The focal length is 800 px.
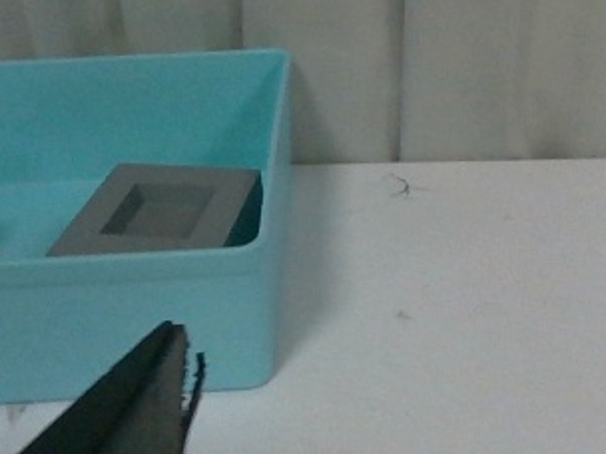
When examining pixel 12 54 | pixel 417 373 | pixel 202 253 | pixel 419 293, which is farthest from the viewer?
pixel 12 54

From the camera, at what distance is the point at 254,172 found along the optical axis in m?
0.471

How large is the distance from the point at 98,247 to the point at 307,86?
0.230 metres

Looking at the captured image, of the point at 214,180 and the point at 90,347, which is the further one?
the point at 214,180

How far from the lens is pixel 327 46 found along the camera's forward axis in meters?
0.569

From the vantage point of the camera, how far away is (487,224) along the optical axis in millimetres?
555

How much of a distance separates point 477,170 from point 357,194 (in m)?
0.098

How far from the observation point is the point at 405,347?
46.9 centimetres

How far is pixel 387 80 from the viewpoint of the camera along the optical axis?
1.925ft

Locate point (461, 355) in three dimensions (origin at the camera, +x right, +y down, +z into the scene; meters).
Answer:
(0.092, 0.074, 0.459)

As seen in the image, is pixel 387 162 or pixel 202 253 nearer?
pixel 202 253

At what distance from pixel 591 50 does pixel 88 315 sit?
387 mm

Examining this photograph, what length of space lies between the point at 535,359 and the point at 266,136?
265 millimetres

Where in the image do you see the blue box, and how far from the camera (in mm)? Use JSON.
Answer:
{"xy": [12, 323], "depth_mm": 415}

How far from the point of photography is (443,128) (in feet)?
1.985

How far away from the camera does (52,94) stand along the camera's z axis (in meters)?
0.592

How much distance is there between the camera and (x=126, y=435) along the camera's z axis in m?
0.090

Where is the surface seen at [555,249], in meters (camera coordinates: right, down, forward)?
(0.171, 0.016, 0.526)
